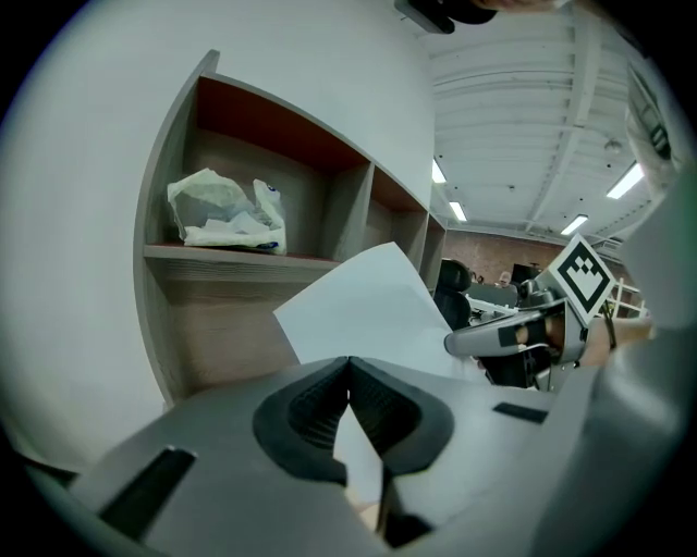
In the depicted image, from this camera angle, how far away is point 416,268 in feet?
1.72

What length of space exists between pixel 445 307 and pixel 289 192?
81.7 centimetres

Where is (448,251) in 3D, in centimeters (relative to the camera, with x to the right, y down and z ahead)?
(315.3, -84.3, 469.9)

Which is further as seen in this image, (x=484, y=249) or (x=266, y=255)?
(x=484, y=249)

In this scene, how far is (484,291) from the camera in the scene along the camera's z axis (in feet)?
6.87

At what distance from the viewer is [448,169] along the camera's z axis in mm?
2270

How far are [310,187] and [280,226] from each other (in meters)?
0.20

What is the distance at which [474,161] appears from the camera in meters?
1.83

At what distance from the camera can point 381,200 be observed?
48.2 cm

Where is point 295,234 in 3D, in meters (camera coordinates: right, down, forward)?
(-0.116, -0.097, 0.347)

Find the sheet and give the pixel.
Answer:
[365, 308]

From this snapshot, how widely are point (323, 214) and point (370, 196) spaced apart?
18.6cm

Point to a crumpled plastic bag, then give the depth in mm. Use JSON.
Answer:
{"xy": [225, 210], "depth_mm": 160}

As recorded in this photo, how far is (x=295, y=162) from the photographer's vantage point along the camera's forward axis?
303 millimetres

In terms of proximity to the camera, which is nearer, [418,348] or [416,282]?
[418,348]

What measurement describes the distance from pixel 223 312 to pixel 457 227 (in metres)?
5.75

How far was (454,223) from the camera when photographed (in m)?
4.50

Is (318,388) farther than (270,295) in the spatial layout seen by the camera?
No

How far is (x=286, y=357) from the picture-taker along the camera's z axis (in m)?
0.40
